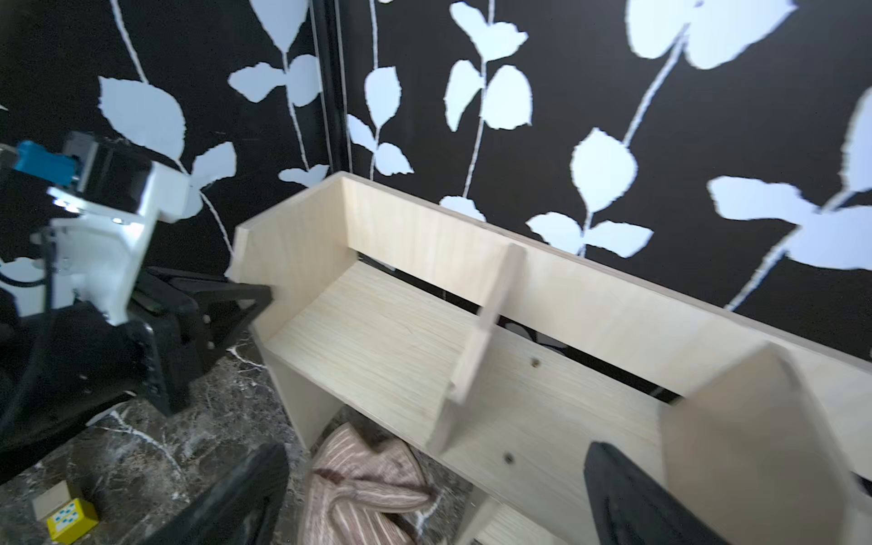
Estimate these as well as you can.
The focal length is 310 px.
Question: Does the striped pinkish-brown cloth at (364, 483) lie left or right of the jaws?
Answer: Left

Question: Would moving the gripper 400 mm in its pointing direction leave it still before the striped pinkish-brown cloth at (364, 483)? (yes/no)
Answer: No

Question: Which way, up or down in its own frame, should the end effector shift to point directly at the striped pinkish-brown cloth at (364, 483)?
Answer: Down

